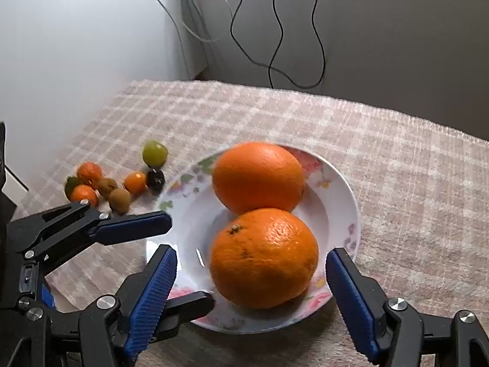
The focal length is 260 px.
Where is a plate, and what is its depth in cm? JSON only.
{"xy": [329, 208], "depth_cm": 21.1}
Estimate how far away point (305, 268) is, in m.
0.15
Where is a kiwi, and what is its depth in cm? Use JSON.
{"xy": [120, 197], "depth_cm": 27.3}
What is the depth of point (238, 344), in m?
0.17
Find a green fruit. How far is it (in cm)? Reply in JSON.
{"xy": [156, 152], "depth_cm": 31.1}
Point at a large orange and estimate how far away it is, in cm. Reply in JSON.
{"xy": [264, 256], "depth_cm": 14.5}
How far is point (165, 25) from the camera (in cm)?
58.3
